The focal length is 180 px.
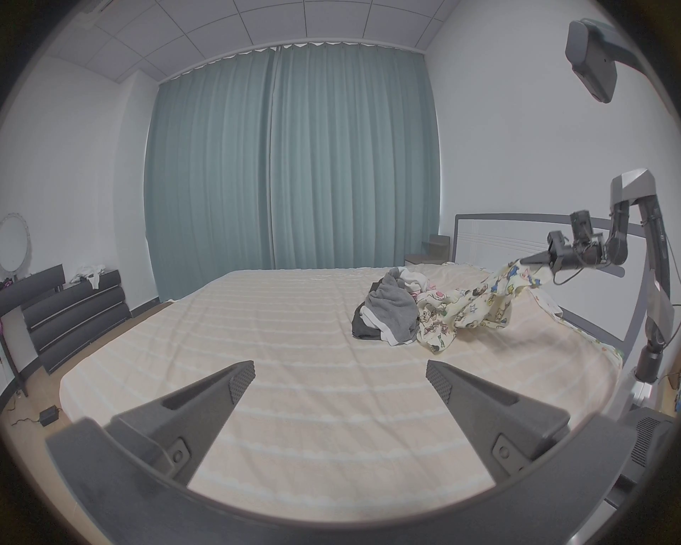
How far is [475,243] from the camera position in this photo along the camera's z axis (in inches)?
47.14

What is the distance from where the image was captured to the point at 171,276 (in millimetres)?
1720

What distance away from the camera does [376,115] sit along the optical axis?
4.667 ft

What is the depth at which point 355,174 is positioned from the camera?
1.56 m

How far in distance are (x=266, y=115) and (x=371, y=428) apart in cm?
221.4

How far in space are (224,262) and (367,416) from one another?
1.92 metres

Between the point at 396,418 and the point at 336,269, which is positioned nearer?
the point at 396,418

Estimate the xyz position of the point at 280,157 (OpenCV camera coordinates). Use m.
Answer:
(-0.545, -1.050, 1.475)

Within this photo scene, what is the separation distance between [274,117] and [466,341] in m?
2.14

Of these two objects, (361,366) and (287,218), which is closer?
(361,366)

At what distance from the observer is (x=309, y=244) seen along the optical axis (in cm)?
169.0

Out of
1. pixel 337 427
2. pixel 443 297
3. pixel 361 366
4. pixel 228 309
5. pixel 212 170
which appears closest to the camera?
pixel 337 427

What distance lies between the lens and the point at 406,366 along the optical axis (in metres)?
0.42

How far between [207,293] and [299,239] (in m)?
0.94

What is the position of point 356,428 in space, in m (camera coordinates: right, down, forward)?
(0.031, 0.283, 0.270)

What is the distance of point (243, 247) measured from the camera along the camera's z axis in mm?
1665

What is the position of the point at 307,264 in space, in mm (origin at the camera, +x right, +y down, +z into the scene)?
(-307, -73, 1744)

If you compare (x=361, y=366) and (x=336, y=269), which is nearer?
(x=361, y=366)

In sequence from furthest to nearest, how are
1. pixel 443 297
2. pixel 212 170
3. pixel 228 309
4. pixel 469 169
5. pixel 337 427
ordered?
pixel 212 170
pixel 469 169
pixel 228 309
pixel 443 297
pixel 337 427

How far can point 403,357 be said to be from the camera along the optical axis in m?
0.46

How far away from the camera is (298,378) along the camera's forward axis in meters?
0.40

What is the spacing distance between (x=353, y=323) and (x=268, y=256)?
4.427 feet

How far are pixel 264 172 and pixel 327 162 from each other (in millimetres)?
592
